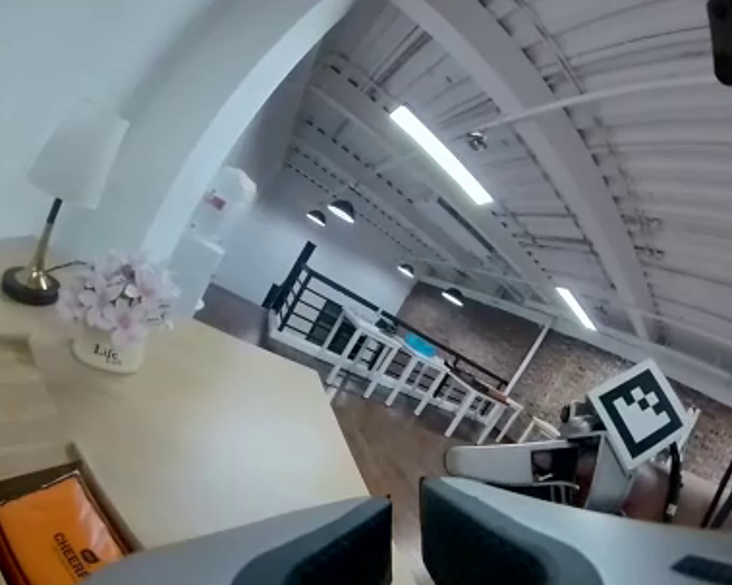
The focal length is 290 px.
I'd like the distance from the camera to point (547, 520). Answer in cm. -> 5.5 cm
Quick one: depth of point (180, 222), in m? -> 1.342 m
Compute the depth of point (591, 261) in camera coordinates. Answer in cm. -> 292.6 cm
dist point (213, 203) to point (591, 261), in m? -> 3.790 m
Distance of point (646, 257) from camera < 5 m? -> Yes
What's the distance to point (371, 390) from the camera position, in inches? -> 129.1 in
